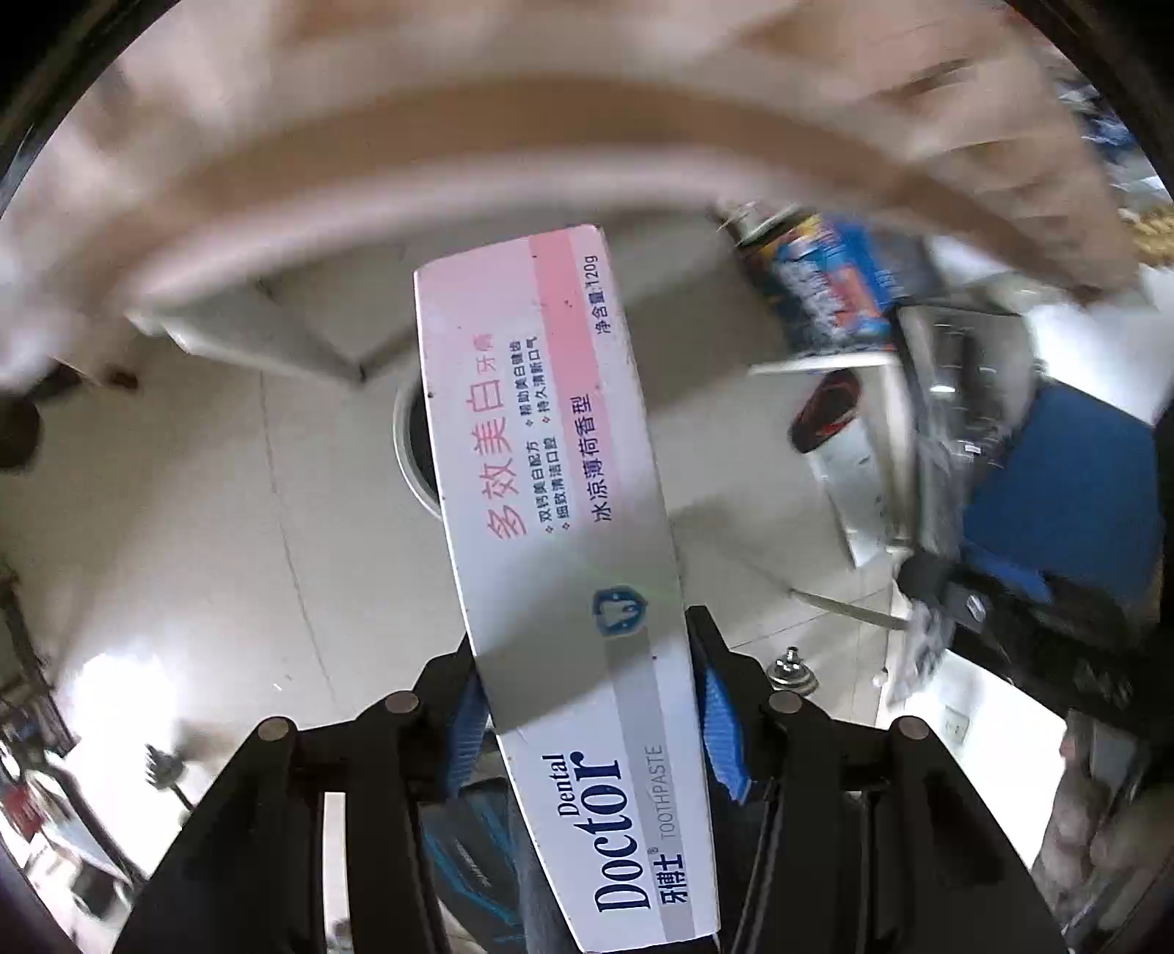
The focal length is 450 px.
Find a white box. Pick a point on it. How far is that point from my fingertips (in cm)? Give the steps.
Where the fingertips would meet: at (589, 616), depth ≈ 13.1 cm
White box: at (556, 521), depth ≈ 9.0 cm
Ahead = object depth − fingertip depth = 9.0 − 13.1 = -4.1 cm
Right of the fingertips ≈ -0.7 cm
Down from the fingertips ≈ -3.0 cm
Straight-line distance = √(ahead² + right² + down²) = √((-4.1)² + (-0.7)² + (-3.0)²) = 5.1 cm
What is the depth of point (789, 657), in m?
0.803
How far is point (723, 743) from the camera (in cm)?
7.6
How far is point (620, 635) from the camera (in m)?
0.090
